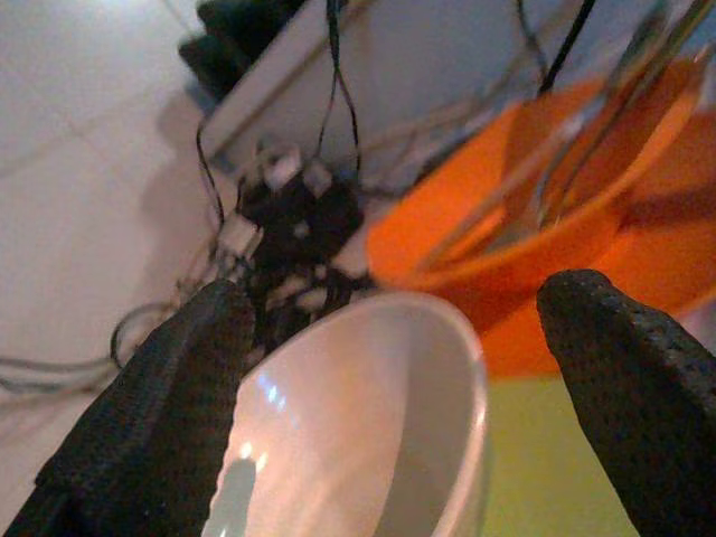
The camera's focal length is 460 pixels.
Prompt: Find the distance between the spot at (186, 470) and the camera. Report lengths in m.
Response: Roughly 0.066 m.

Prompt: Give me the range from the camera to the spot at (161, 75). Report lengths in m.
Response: Roughly 0.713 m.

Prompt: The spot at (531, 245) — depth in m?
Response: Depth: 0.183 m.

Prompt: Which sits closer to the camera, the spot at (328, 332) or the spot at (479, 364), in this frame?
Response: It looks like the spot at (479, 364) is nearer.

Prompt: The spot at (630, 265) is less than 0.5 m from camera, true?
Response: Yes.

